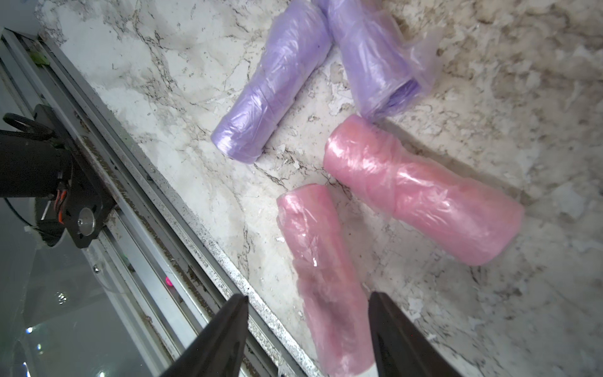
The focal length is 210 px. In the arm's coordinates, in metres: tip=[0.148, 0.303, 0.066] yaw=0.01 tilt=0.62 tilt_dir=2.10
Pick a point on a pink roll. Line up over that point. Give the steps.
Pink roll: pixel (323, 254)
Going straight down, the gripper lands at: (319, 286)
Gap right in the image ≈ 0.001 m
Gap up in the image ≈ 0.017 m
Image right, in the arm's axes = (cos(yaw), sin(yaw)) = (cos(0.01), sin(0.01)) = (1.000, 0.010)
Image up, in the arm's axes = (-sin(yaw), cos(yaw)) = (-0.010, 1.000)
Move = gap right × image right + gap up × image up = 0.001 × (1.000, 0.010) + 0.017 × (-0.010, 1.000) = (0.001, 0.017) m
New position = tip + move = (0.148, 0.303) + (0.001, 0.017) = (0.149, 0.320) m
Length of the move = √(0.001² + 0.017²) = 0.017 m
Already lined up (within 0.02 m)? 0.017 < 0.02, so yes
